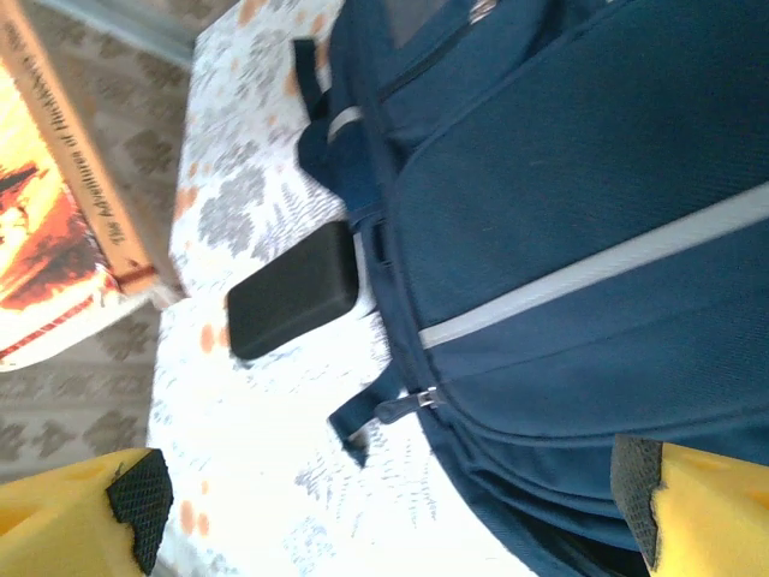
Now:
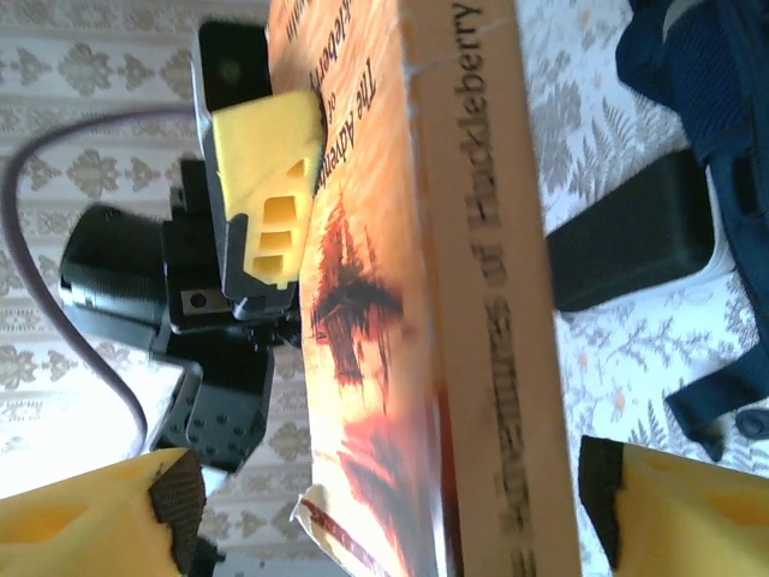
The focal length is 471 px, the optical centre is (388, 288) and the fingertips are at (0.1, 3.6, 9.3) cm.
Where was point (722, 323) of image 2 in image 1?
[366, 355]
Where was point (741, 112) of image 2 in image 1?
[377, 194]
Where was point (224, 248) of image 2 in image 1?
out of view
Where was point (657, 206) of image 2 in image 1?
[323, 259]
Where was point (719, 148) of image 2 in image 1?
[363, 219]
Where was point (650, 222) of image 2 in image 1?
[318, 273]
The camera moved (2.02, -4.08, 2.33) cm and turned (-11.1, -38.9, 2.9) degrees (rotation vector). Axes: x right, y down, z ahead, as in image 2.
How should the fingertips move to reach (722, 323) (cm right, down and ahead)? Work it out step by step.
In image 1: (366, 355)
Lens distortion: small
Corrected for the turn = (366, 355) rotated by (11.1, 38.9, -2.9) degrees = (734, 256)
Shift in y = 256 - 323 = -67 px
Pixels from centre = 256 - 288 = -32 px
Depth = (focal length * move down - pixels from centre * move ahead) / shift = (471 * (-4.08) - (-32) * 2.33) / (-67) = (-1921.68 - (-74.56)) / (-67) = -1847.12 / (-67) = 27.6 cm
Right of the camera ~ 19.9 cm
Down from the camera ~ 2.1 cm
Offset = (right, down, depth) - fingertips = (19.9, 2.1, 27.6) - (0.1, 3.6, 9.3) = (19.8, -1.5, 18.3) cm
Is that point where the fingertips would close? no
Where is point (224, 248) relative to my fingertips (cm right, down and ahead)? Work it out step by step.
In image 1: out of view, so can't triangulate
Depth by eye ~ 14.3 cm
Right of the camera = (x - centre x) * depth / focal length = (224 - 388) * 14.3 / 471 = -5.0 cm
Down from the camera = (y - centre y) * depth / focal length = (248 - 288) * 14.3 / 471 = -1.2 cm
Offset = (right, down, depth) - fingertips = (-5.0, -1.2, 14.3) - (0.1, 3.6, 9.3) = (-5.1, -4.8, 5.0) cm
Is that point where the fingertips would close? no
